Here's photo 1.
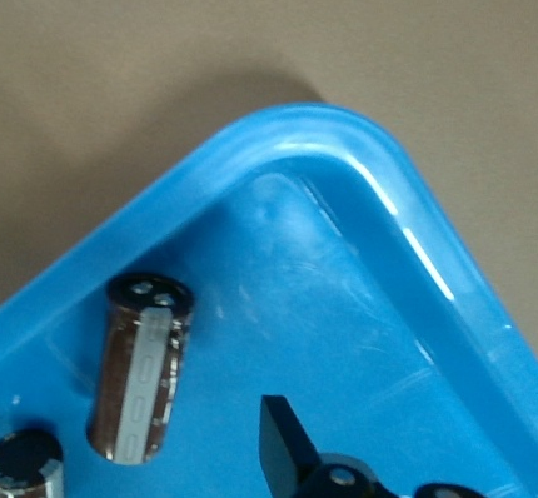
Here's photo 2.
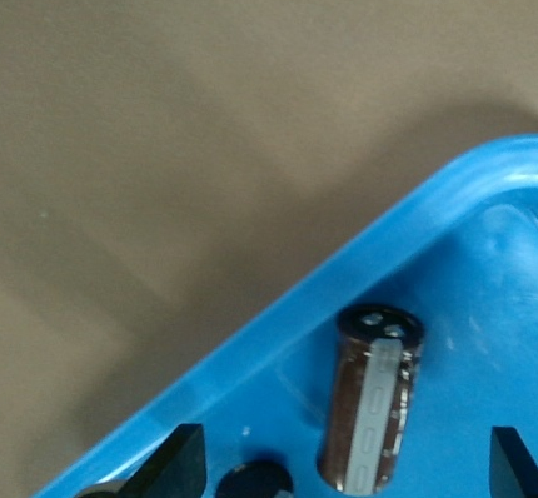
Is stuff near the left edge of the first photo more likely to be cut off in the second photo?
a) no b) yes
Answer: a)
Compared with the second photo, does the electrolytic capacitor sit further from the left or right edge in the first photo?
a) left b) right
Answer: b)
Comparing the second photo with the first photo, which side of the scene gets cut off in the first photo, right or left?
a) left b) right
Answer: a)
